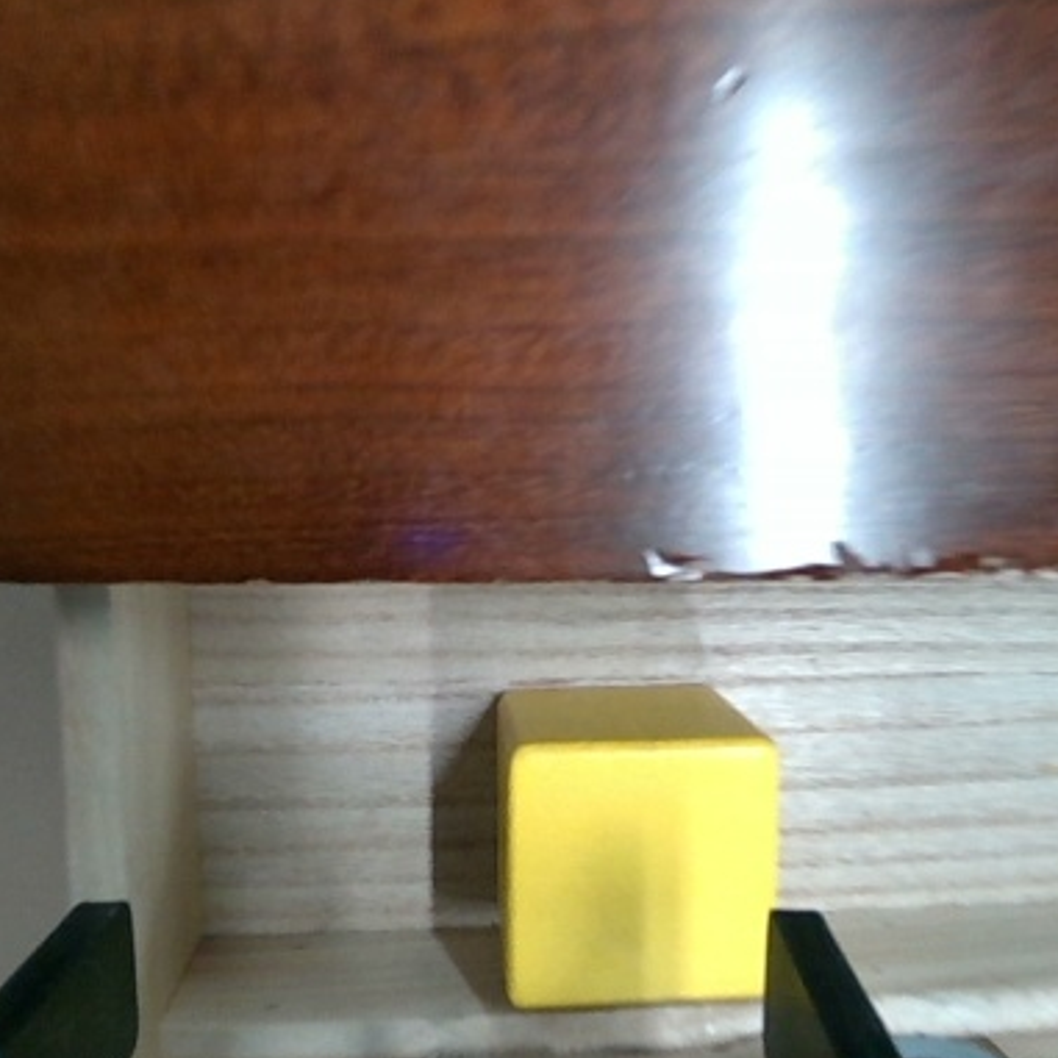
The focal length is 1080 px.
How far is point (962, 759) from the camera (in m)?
0.25
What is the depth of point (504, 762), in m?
0.20
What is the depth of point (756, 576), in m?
0.15
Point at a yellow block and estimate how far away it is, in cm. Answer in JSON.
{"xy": [640, 792], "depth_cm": 19.4}
